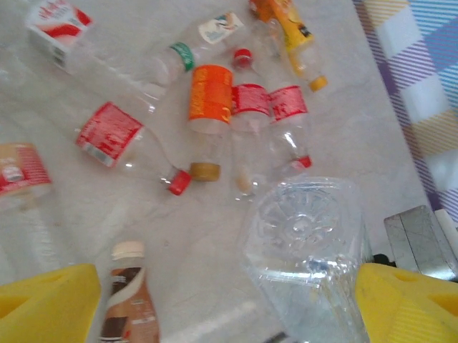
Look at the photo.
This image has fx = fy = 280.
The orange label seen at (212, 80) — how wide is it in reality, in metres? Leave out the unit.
0.054
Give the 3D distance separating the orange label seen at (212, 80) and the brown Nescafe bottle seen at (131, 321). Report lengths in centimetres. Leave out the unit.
29.0
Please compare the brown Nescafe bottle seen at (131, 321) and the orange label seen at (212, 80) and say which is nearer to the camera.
brown Nescafe bottle
